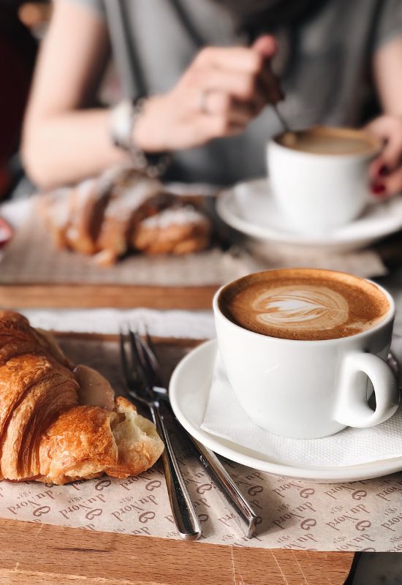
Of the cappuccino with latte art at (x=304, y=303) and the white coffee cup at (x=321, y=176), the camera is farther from the white coffee cup.
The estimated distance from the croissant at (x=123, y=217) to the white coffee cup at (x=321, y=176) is 17 cm.
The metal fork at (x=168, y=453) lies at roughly 53 cm from the camera.
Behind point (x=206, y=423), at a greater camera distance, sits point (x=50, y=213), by 31 cm.
